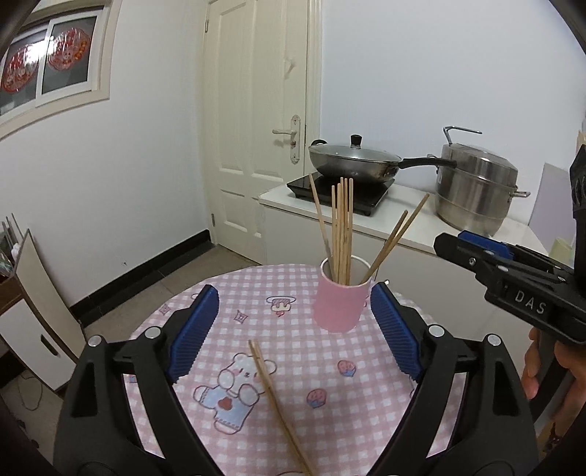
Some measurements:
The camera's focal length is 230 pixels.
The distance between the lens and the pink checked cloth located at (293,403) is 232 millimetres.
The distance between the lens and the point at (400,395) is 227 millimetres.
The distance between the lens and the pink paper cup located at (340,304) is 313 millimetres.
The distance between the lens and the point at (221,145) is 1420 millimetres.
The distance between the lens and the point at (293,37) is 857 millimetres.
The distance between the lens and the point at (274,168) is 1256 millimetres.
